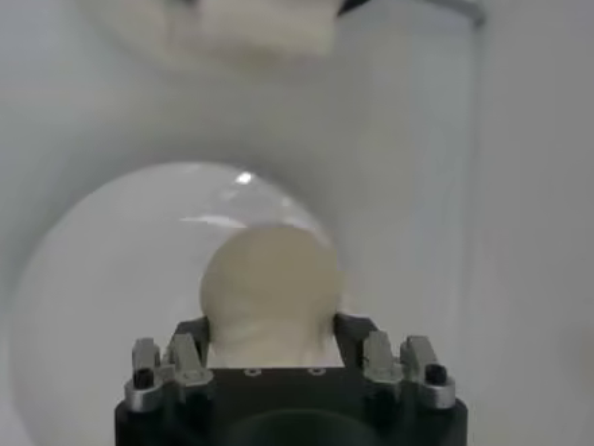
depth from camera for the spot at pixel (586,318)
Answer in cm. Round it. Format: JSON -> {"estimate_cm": 44}
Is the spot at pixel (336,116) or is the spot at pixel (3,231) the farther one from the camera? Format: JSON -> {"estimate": "spot at pixel (336,116)"}
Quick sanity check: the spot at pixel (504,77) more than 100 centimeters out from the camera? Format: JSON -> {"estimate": false}
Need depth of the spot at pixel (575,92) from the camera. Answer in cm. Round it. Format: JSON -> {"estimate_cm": 48}
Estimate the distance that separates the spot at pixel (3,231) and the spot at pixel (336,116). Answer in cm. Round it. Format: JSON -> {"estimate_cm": 35}
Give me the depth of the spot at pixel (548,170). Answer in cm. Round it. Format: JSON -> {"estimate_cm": 49}
